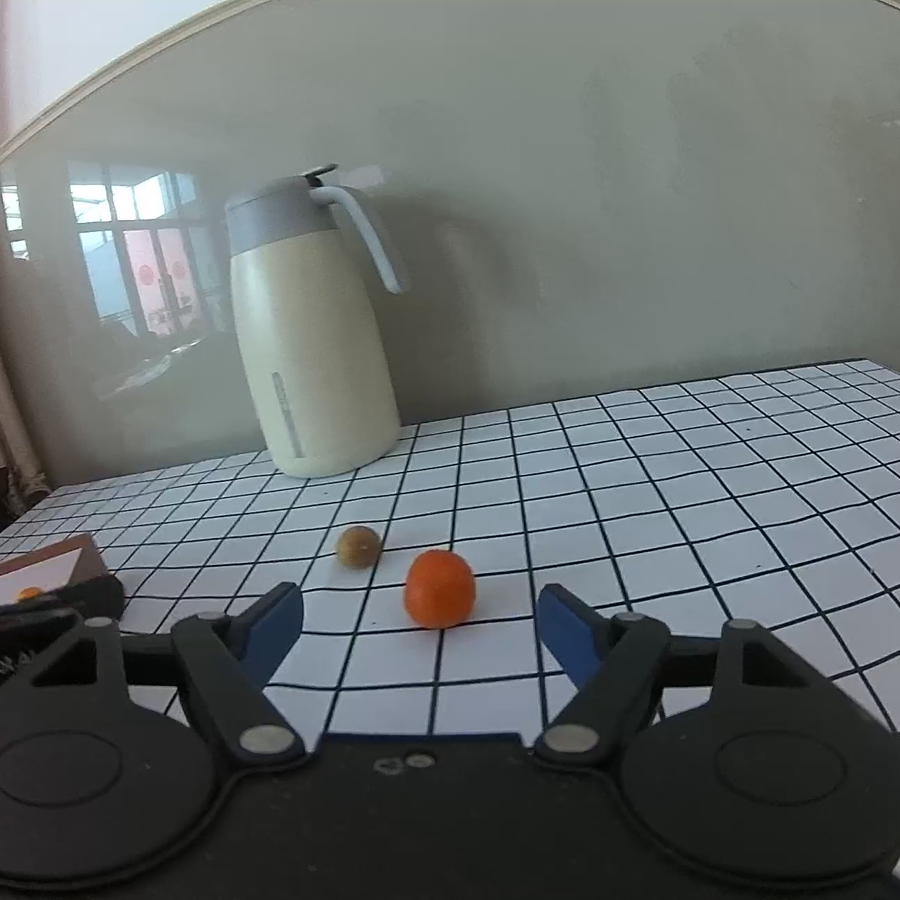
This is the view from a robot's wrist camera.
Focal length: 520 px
Q1. If an object at the centre and the cream thermos jug at column 304, row 320 were listed from left to right, would the cream thermos jug at column 304, row 320 be listed before or after the centre object?
A1. Before.

Q2. To stretch a string straight from the camera to one object, which needs the shorter string, the orange fruit at column 439, row 595 or the cream thermos jug at column 304, row 320?
A2. The orange fruit.

Q3. Which of the small brown fruit at column 358, row 545 or the cream thermos jug at column 304, row 320 has the larger y coordinate if y increases downward in the image?
A3. The small brown fruit.

